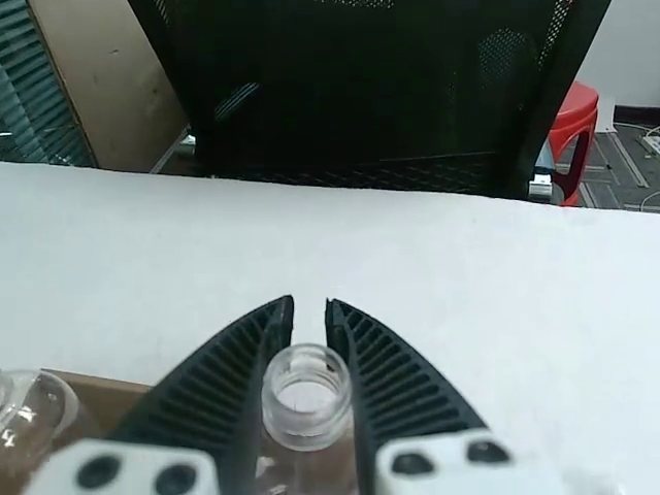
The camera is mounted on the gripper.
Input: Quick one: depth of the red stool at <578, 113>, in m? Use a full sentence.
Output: The red stool at <578, 113> sits 1.160 meters from the camera.
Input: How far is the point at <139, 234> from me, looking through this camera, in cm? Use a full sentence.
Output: The camera sees the point at <139, 234> at a depth of 40.5 centimeters.
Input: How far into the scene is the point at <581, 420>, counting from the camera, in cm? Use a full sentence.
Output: From the lens, the point at <581, 420> is about 24.2 centimeters away.
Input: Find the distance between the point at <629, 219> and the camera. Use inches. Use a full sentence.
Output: The distance between the lens and the point at <629, 219> is 14.8 inches.
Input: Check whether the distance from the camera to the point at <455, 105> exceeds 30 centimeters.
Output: yes
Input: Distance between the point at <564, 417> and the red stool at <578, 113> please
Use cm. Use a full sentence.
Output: The segment joining the point at <564, 417> and the red stool at <578, 113> has a length of 112.0 centimeters.
